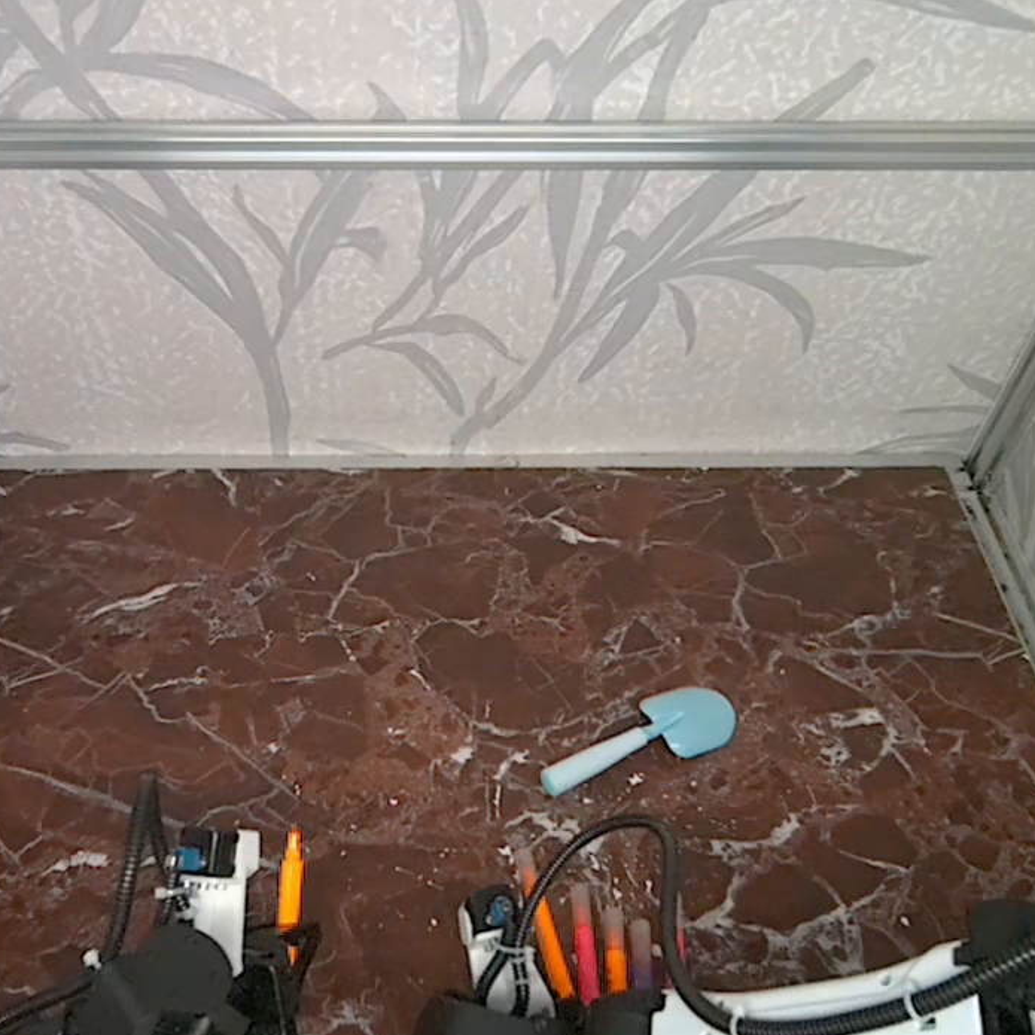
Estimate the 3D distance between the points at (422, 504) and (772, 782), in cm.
46.4
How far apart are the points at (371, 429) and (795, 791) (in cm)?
59.4
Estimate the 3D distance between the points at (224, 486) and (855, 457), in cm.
73.3
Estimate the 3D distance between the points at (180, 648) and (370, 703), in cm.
19.9
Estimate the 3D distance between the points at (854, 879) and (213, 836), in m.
0.560
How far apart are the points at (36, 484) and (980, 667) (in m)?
1.008
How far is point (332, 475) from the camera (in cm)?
123.4
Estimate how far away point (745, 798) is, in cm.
97.8
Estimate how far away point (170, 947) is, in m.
0.614
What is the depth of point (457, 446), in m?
1.271
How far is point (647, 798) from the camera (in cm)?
97.8
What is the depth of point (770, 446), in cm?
127.9
